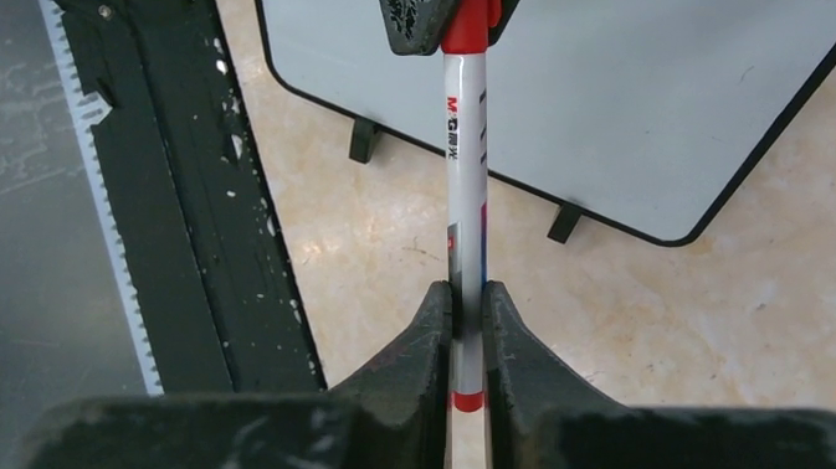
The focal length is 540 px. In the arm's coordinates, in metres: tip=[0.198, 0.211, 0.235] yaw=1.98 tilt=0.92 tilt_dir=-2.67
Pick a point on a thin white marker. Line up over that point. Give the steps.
Thin white marker: at (463, 189)
Spot straight below the gripper: (502, 264)
Error right in the picture: about -0.001 m
Error up in the picture: about 0.026 m
Picture right, in the arm's axes = (cos(yaw), sin(yaw)) = (cos(1.98), sin(1.98)) = (-0.398, 0.917)
Picture up, in the arm's axes = (-sin(yaw), cos(yaw)) = (-0.917, -0.398)
Move = error right * picture right + error up * picture up = -0.001 * (-0.398, 0.917) + 0.026 * (-0.917, -0.398) = (-0.023, -0.011) m
New position = tip + move = (0.198, 0.211) + (-0.023, -0.011) = (0.175, 0.200) m
Distance to move = sqrt((-0.023)^2 + (-0.011)^2) = 0.025 m
Lined up before the move (within 0.02 m)? 0.025 >= 0.02, so no
